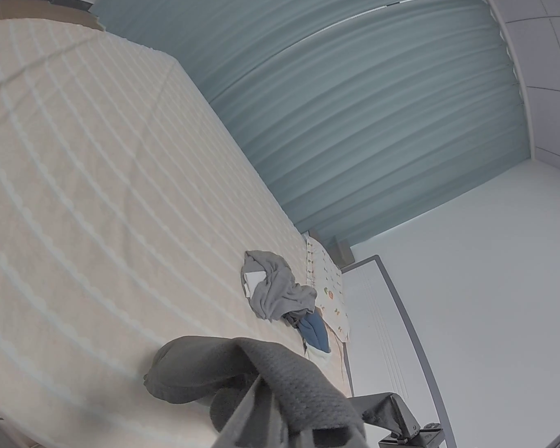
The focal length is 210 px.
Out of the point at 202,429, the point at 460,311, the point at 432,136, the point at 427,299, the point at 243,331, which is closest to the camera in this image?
the point at 202,429

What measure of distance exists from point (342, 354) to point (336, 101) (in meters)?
1.696

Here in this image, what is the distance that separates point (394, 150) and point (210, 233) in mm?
1578

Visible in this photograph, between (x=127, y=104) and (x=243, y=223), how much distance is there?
58.5 centimetres

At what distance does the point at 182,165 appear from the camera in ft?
2.177

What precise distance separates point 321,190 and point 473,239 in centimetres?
124.4

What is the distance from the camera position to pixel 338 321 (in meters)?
1.112

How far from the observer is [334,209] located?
5.973ft

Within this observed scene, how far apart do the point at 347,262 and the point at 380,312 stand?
61.0cm

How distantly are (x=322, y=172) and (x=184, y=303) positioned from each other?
1.491 meters

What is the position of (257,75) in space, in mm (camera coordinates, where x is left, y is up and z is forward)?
(166, 1065, 1378)

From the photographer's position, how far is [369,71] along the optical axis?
1.302m

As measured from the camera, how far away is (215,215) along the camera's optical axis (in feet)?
2.290

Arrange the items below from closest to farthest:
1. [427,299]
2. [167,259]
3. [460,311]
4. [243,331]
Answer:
[167,259]
[243,331]
[460,311]
[427,299]

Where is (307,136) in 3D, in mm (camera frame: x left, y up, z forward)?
(-199, 661, 1557)

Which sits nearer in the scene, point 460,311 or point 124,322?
point 124,322

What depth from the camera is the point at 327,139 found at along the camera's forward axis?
1.556 meters

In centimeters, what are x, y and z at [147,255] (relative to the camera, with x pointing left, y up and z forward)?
(27.2, -5.7, 39.3)

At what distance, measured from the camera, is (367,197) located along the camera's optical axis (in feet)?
5.722

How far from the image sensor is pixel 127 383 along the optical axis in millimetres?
224

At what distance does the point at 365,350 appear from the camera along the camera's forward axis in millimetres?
1034

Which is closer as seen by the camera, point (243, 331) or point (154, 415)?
point (154, 415)
